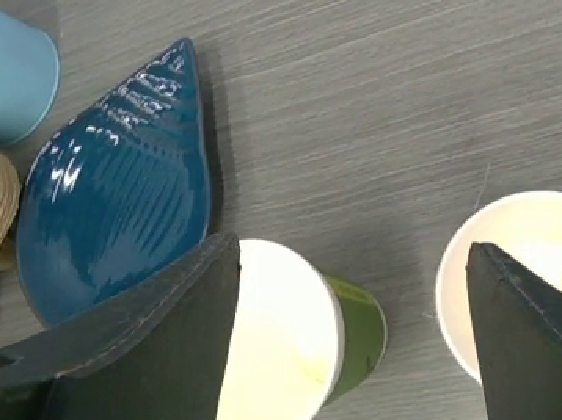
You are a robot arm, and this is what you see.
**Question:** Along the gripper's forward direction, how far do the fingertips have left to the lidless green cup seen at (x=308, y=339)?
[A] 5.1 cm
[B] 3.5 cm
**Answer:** [B] 3.5 cm

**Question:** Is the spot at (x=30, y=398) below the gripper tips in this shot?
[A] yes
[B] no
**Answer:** [A] yes

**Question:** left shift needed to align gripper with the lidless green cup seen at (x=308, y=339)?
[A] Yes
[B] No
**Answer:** [A] Yes

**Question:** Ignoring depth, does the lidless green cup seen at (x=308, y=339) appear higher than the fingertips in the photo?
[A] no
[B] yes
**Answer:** [A] no

